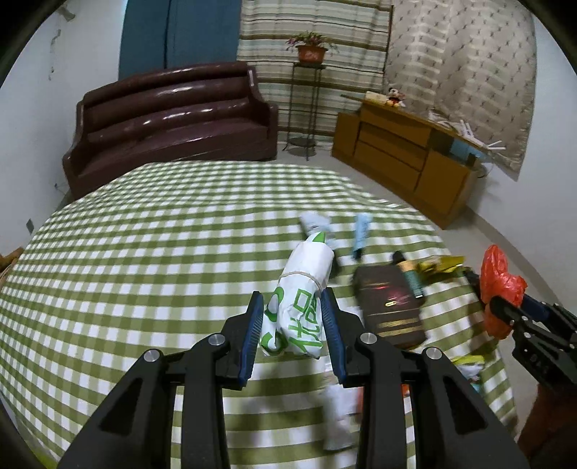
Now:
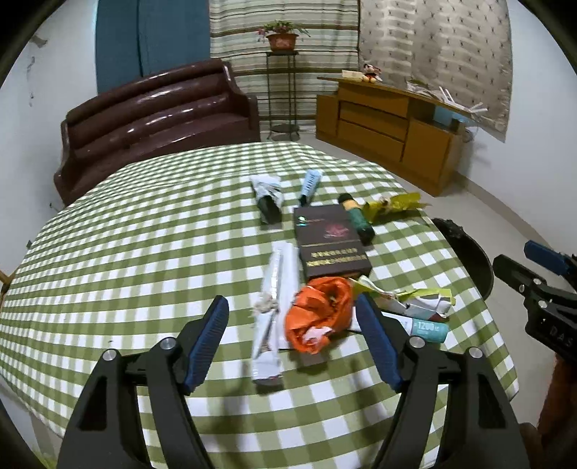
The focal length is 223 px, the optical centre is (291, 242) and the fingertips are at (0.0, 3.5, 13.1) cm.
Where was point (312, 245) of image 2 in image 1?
[378, 313]
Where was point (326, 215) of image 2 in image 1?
[387, 278]
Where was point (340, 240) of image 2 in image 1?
[402, 308]
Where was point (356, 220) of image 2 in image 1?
[412, 285]
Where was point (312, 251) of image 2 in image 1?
[378, 321]
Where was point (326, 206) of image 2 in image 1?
[385, 266]
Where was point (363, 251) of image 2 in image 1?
[420, 319]
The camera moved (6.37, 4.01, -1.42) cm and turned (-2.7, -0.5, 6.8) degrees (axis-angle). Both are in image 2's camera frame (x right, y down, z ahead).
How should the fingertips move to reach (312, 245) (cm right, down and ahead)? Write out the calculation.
In image 1: (378, 313)
Lens distortion: too large to triangulate
Depth ~ 18.5 cm
Right of the camera = (x - centre x) * depth / focal length = (312 - 291) * 18.5 / 223 = 1.7 cm
Down from the camera = (y - centre y) * depth / focal length = (245 - 242) * 18.5 / 223 = 0.2 cm
From the fingertips = (right, down, depth) - fingertips = (1.7, 0.2, 18.5) - (0.0, 3.5, 13.1) = (1.7, -3.3, 5.4) cm
Between the fingers? no
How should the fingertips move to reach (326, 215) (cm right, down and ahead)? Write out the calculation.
In image 1: (387, 278)
Lens distortion: too large to triangulate
Depth ~ 21.2 cm
Right of the camera ~ 3.4 cm
Down from the camera ~ -2.7 cm
From the fingertips = (right, down, depth) - fingertips = (3.4, -2.7, 21.2) - (0.0, 3.5, 13.1) = (3.4, -6.2, 8.1) cm
Between the fingers? no
